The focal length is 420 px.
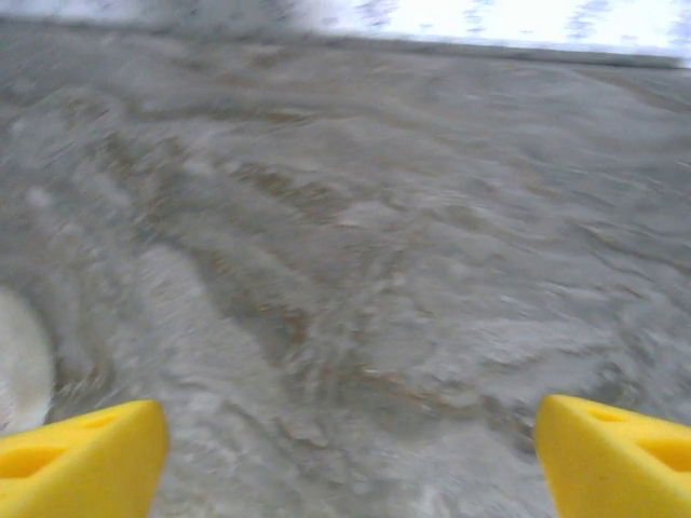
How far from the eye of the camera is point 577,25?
47.2cm

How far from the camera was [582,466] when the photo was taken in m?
0.077

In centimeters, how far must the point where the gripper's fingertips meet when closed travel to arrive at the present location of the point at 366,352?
23.6

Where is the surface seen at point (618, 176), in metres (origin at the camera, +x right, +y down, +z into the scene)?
(0.262, -0.080, 0.403)

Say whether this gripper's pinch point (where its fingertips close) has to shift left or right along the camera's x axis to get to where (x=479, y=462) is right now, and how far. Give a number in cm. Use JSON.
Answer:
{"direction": "right", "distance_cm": 9.0}

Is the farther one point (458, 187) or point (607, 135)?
point (607, 135)

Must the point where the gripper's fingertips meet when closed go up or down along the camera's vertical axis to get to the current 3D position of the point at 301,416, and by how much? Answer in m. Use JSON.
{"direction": "down", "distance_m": 0.078}

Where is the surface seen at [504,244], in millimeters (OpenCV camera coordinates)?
(139, -13, 370)

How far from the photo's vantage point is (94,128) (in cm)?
45.0

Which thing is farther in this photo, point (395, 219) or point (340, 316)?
point (395, 219)

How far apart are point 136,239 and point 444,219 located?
280 millimetres

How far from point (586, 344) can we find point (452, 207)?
0.158 meters

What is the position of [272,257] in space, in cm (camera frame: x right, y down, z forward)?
(-6.5, -0.2, 36.9)

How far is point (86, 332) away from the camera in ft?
1.113

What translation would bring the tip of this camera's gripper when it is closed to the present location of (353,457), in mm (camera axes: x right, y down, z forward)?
(4, 102, 198)

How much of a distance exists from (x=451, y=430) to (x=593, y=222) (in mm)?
228

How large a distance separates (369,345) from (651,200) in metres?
0.299

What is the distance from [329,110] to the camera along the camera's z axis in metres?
0.454

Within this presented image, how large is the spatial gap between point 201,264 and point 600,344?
0.333 metres

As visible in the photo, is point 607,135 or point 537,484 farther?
point 607,135

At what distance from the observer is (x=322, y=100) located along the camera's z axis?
1.516ft

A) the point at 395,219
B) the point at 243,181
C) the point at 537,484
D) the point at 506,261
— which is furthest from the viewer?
the point at 243,181

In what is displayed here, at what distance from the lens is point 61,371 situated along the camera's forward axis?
324mm

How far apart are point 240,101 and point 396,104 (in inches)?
6.78

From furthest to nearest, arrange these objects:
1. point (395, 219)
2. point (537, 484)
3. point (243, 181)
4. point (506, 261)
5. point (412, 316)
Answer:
1. point (243, 181)
2. point (395, 219)
3. point (506, 261)
4. point (412, 316)
5. point (537, 484)

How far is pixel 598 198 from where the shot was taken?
0.391m

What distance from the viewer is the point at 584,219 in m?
0.380
